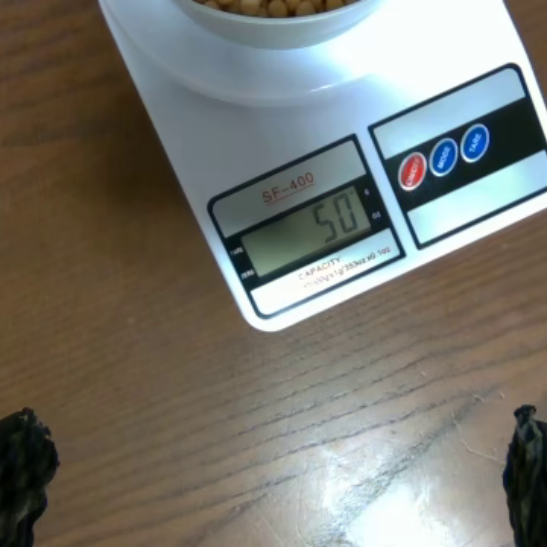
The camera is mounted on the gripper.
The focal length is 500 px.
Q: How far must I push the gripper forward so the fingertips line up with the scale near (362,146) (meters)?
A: It's 0.134 m.
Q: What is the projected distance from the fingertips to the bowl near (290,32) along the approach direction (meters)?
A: I'd say 0.097 m.
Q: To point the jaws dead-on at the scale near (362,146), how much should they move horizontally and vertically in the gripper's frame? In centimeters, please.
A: Move 3.3 cm right and 3.0 cm up.
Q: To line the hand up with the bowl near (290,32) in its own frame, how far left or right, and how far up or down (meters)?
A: Go 0.003 m right and 0.072 m up.
